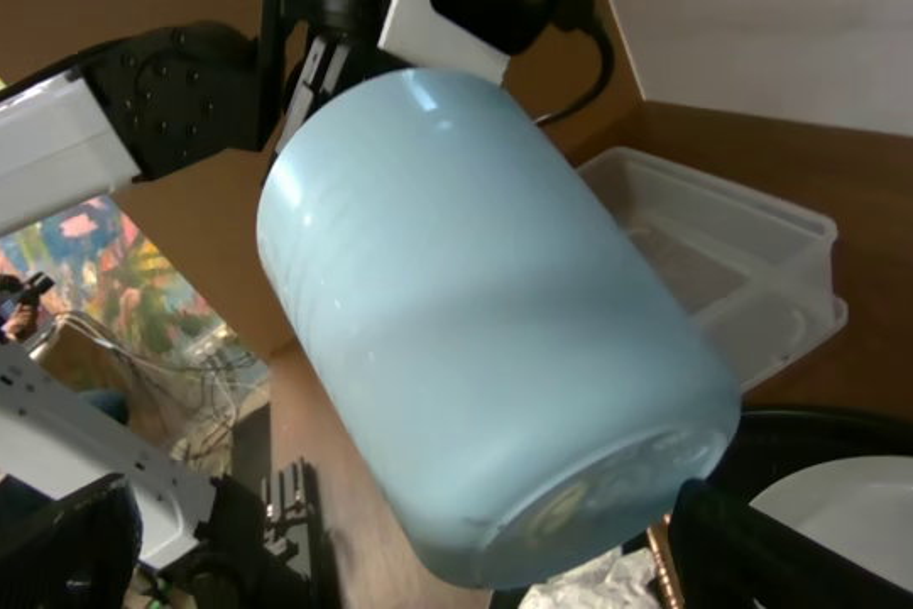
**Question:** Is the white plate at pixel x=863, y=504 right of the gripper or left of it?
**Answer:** right

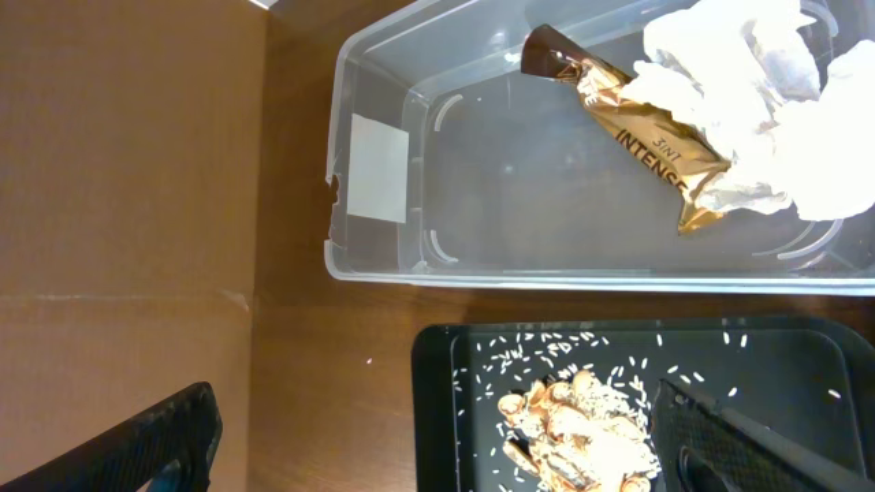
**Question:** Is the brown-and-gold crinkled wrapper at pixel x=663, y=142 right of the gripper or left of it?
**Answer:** right

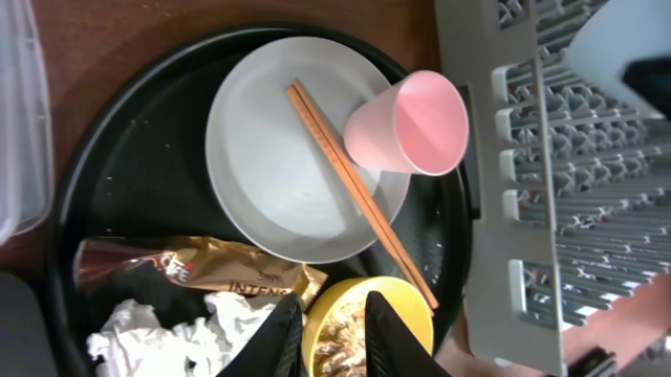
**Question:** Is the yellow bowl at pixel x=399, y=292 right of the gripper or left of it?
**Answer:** right

